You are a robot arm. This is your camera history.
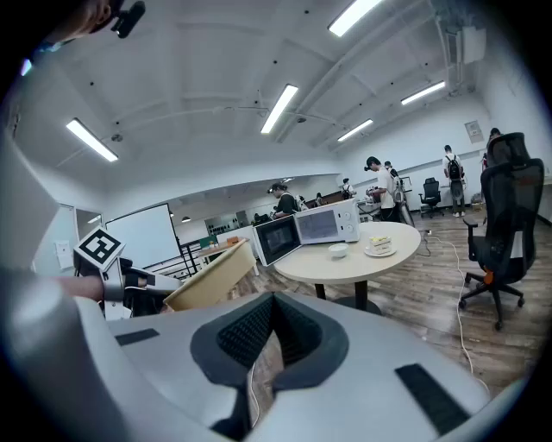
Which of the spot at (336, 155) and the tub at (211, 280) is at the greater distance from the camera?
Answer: The spot at (336, 155).
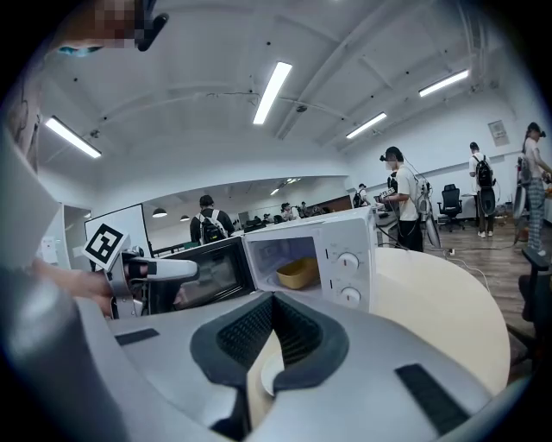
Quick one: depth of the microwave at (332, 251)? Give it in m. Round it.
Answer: About 0.2 m.
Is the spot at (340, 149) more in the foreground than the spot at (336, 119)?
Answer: Nope.
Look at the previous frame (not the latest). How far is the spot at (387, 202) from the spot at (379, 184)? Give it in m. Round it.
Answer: About 0.3 m.
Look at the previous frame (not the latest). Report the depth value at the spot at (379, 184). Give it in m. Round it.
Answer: About 1.6 m.
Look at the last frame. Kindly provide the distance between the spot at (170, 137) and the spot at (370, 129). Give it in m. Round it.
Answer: About 5.5 m.
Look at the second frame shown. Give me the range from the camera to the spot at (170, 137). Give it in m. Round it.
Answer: About 2.3 m.
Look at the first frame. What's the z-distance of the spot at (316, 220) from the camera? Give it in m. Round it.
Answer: About 0.9 m.
